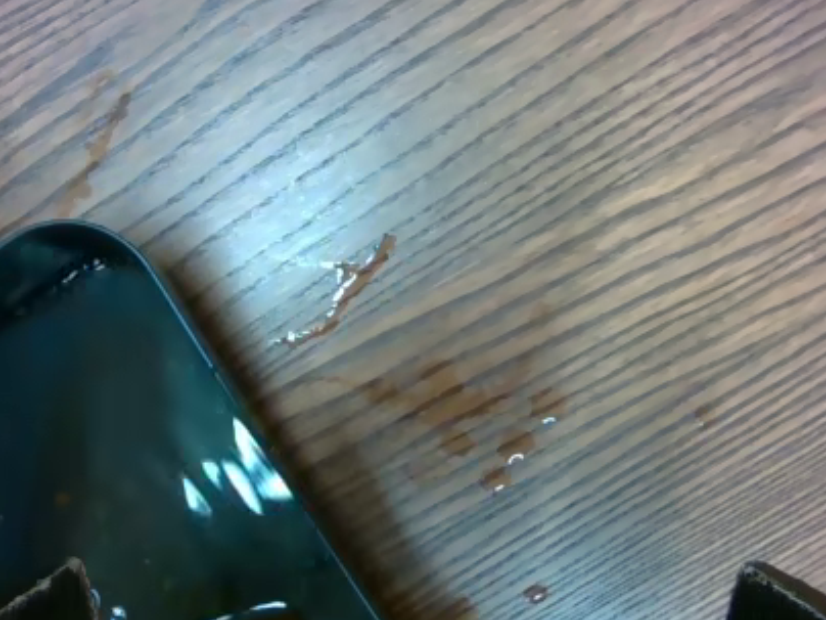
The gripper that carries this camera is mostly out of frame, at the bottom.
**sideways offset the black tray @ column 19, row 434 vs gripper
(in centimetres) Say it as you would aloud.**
Twelve centimetres to the left

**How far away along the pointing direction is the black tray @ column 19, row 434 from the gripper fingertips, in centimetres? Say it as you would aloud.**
Eleven centimetres

